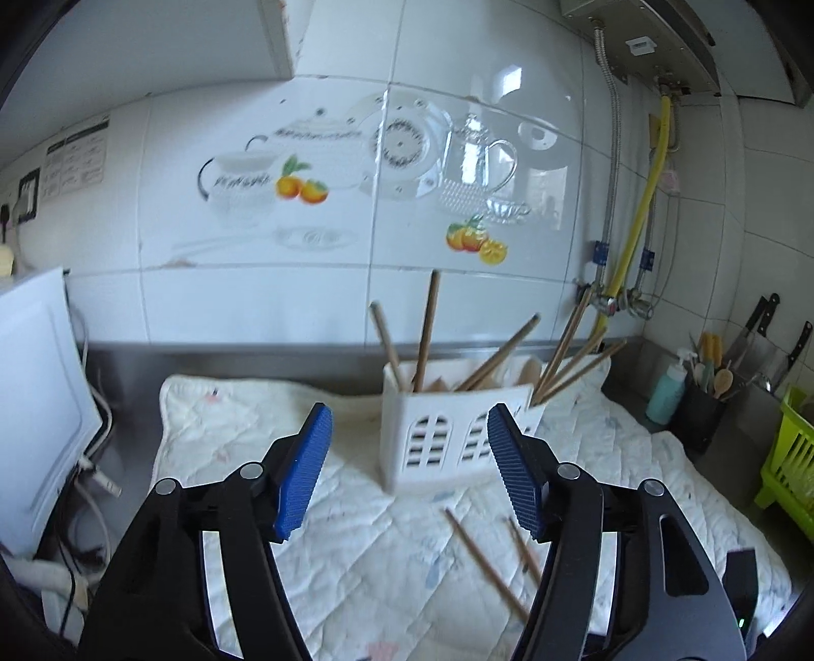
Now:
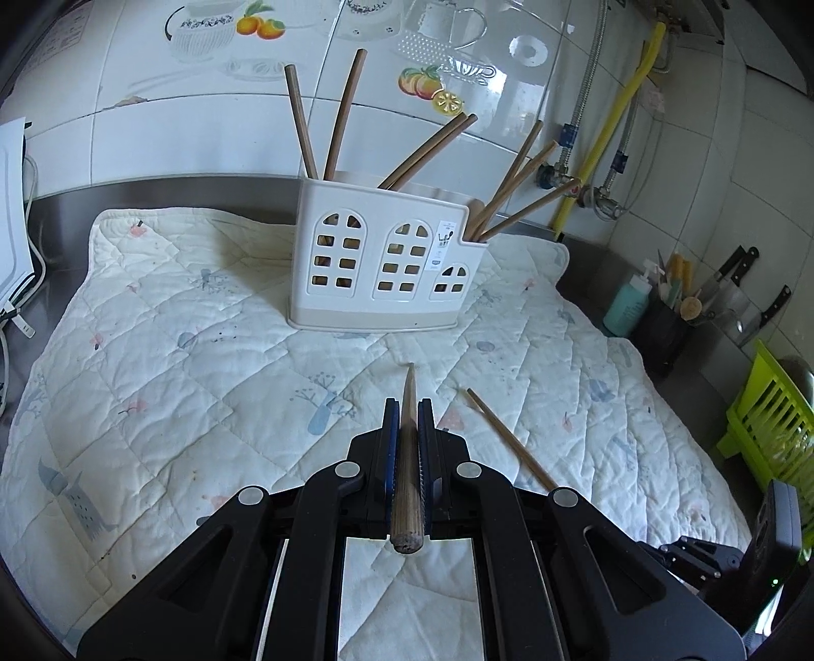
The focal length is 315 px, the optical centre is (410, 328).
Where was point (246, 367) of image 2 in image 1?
[363, 542]
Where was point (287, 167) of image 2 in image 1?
[353, 335]
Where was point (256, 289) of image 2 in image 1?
[346, 458]
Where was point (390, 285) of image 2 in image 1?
[472, 456]
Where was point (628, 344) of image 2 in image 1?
[669, 437]
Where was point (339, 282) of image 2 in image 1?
[429, 462]
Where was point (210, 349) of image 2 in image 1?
[326, 527]
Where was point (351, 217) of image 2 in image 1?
[439, 418]
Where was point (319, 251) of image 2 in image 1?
[413, 445]
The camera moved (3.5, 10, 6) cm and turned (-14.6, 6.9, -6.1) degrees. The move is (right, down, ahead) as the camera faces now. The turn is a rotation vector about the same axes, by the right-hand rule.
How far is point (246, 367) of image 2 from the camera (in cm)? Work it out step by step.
Same point in image 1: (363, 542)
Lens distortion: too large to triangulate
Estimated depth ≈ 22.9 cm
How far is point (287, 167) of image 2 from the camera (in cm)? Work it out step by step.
Same point in image 1: (353, 335)
Lens distortion: too large to triangulate
Estimated depth ≈ 34.2 cm
